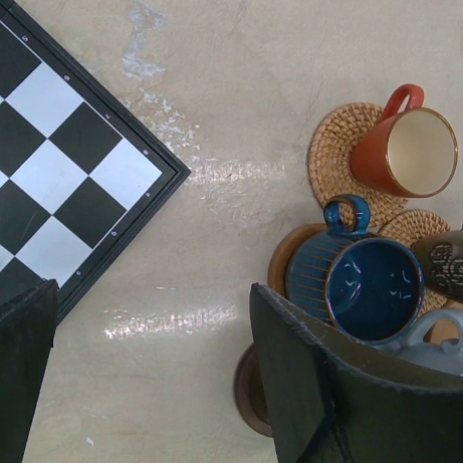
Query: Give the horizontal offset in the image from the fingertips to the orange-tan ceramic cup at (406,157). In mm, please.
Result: My estimate is 173 mm to the right.
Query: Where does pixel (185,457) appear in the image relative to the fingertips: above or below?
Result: Pixel (185,457) appears below the fingertips in the image.
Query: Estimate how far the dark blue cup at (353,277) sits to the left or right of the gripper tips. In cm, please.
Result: Best guess: 15.4 cm to the right.
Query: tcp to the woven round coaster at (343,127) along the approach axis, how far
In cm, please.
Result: Approximately 19.6 cm.
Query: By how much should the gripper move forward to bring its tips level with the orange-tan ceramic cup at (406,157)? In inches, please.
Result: 5.4 in or so.
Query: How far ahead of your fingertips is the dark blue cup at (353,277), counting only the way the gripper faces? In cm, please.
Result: The dark blue cup at (353,277) is 9.8 cm ahead.
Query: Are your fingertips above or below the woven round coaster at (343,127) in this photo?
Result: In the photo, the fingertips are below the woven round coaster at (343,127).
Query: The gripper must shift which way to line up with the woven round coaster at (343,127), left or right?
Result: Right!
